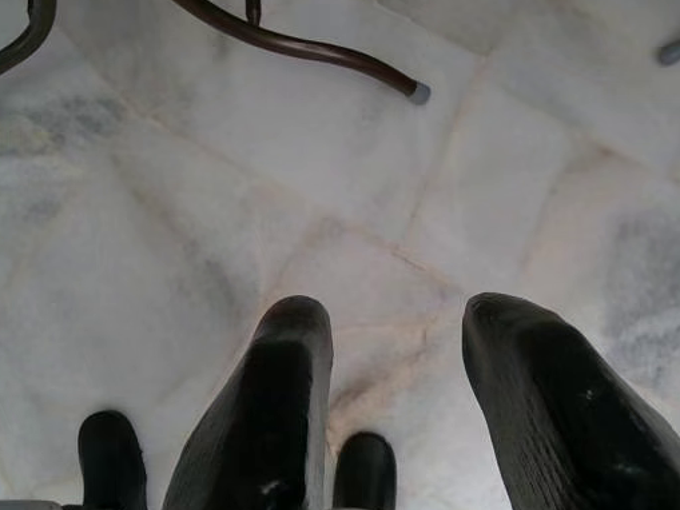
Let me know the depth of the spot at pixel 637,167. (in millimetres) The depth is 694 mm.
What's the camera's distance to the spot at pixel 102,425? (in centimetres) 64.5 cm or so.
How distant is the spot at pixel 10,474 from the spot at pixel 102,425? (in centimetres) ~13.5 cm
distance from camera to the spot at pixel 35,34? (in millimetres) Its depth is about 604 mm.
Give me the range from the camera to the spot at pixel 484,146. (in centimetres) Somewhere near 70.9 cm.
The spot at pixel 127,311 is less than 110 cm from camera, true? yes
